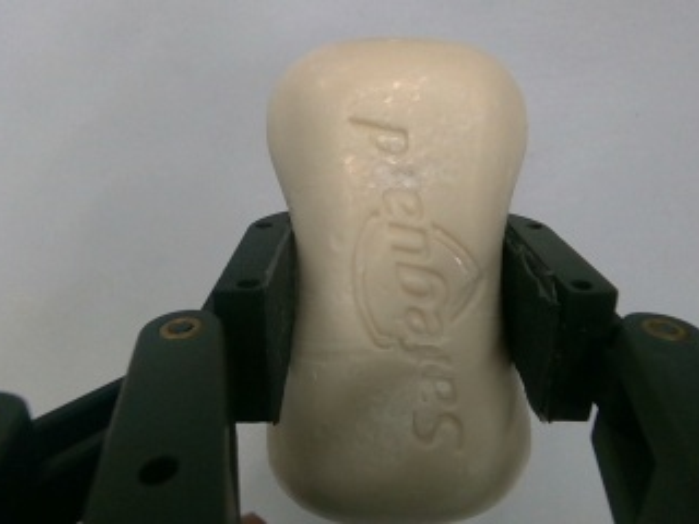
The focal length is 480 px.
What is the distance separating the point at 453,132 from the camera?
8.9 centimetres

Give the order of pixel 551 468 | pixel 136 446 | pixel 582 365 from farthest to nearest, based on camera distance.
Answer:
pixel 551 468
pixel 582 365
pixel 136 446

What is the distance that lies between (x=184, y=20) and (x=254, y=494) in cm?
18.8

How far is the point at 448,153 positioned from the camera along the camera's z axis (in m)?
0.090

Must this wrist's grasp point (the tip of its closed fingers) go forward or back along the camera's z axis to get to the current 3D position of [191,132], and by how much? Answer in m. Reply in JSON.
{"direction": "forward", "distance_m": 0.083}

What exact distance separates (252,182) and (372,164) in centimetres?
10.8

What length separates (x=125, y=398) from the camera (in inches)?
2.38

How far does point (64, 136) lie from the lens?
18.8 cm

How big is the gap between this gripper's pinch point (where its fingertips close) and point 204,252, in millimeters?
99

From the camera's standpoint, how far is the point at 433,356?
0.089m

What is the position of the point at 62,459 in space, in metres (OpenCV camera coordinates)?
(-0.040, 0.027, 0.066)

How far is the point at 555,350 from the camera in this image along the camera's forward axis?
7.7 centimetres

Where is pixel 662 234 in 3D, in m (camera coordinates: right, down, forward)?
(0.130, -0.011, 0.191)

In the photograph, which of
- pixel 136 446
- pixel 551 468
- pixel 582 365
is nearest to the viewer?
pixel 136 446

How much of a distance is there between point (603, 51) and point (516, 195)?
7.9 cm

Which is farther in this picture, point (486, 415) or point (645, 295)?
point (645, 295)

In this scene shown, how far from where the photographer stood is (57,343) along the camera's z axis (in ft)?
0.580

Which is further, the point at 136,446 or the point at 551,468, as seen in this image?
the point at 551,468

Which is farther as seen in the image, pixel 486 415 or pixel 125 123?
pixel 125 123

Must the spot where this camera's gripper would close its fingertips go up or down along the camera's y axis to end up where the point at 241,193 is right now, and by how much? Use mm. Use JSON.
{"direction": "up", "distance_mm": 22}

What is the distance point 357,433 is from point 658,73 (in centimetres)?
20.9

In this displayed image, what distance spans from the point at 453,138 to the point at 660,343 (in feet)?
0.161

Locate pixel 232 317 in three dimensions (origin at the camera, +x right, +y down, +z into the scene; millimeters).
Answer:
(-19, 9, 78)

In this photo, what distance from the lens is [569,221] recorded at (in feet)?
0.624

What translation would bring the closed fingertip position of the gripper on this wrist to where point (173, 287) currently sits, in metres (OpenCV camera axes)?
(-0.075, 0.014, 0.074)

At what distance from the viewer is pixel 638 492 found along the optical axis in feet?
0.212
